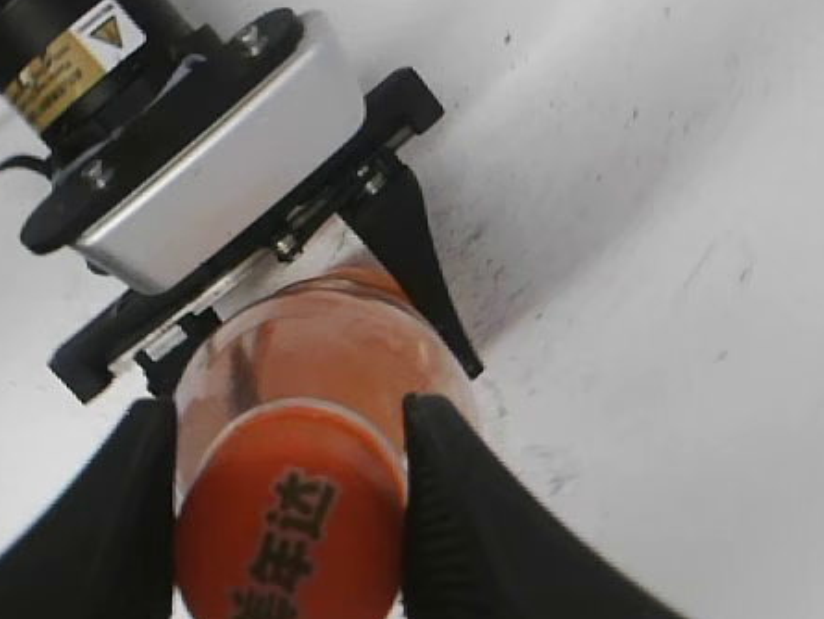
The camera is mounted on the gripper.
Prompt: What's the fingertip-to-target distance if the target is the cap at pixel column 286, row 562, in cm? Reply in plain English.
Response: The distance from the fingertips to the cap at pixel column 286, row 562 is 2.2 centimeters.

